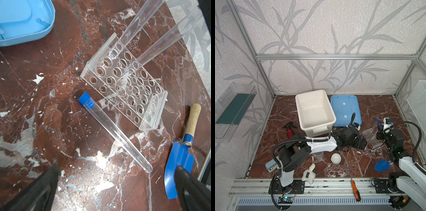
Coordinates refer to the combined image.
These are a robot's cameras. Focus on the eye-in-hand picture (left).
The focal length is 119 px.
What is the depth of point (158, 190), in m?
0.208
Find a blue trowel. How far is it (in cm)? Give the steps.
Position in the image: (179, 157)
Edges: (168, 199), (198, 104)
Size in the image = sqrt((198 - 168)^2 + (199 - 104)^2) = 100 px
Physical size: about 21.0 cm
Distance = focal length * physical size / size in the image = 119 * 21.0 / 100 = 25.0 cm
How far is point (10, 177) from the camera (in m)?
0.119
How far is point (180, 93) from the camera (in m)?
0.301
